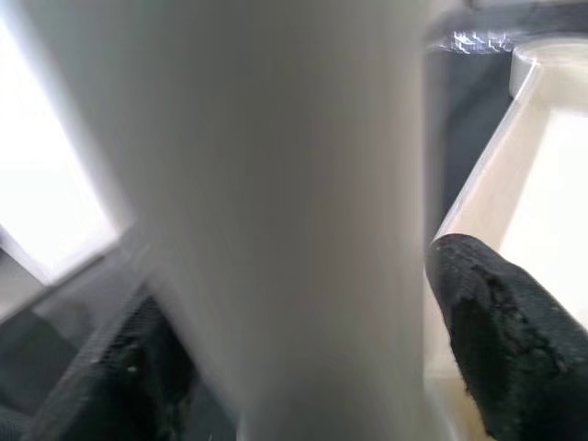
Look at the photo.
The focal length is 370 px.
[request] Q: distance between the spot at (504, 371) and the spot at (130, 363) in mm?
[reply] 64 mm
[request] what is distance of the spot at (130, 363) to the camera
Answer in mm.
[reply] 62 mm
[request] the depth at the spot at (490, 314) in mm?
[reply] 71 mm
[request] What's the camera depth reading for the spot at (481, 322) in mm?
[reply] 71 mm
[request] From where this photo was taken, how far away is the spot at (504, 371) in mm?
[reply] 64 mm
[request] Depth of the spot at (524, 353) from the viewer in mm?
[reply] 62 mm
